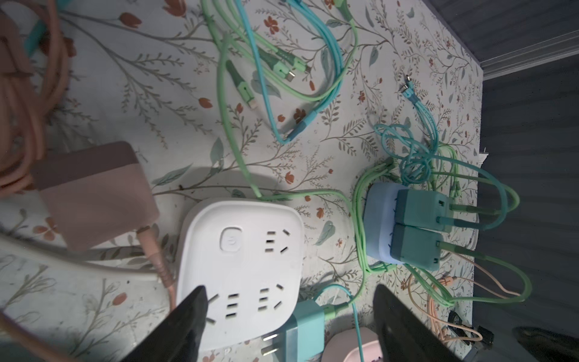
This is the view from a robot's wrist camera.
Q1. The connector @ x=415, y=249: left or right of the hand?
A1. Right.

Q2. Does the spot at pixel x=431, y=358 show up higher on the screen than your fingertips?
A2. No.

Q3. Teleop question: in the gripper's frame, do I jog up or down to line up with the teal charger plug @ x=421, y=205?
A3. Down.

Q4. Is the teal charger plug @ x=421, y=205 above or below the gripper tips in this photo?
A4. Above.

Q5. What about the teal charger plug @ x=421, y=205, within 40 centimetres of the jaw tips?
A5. Yes.

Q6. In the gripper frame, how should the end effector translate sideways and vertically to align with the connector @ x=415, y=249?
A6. Right by 14.7 centimetres, down by 8.4 centimetres.

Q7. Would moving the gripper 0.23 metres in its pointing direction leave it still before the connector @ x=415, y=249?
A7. No.

